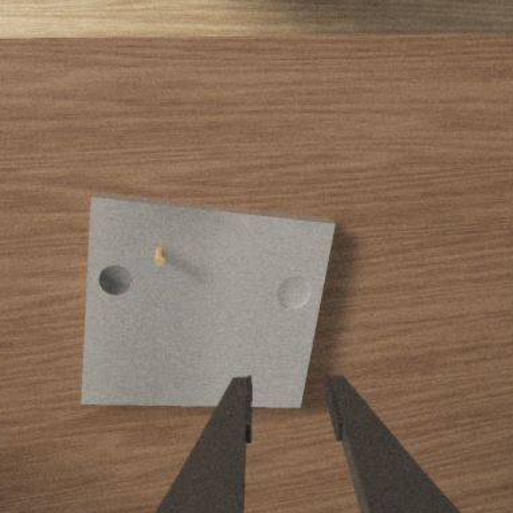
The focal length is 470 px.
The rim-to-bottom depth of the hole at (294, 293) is 4 millimeters.
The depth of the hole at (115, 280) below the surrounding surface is 18 millimeters.
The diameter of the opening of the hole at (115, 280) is 21 millimeters.
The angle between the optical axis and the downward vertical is 19 deg.
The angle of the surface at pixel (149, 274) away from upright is 90 deg.
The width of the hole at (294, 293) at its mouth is 26 millimeters.
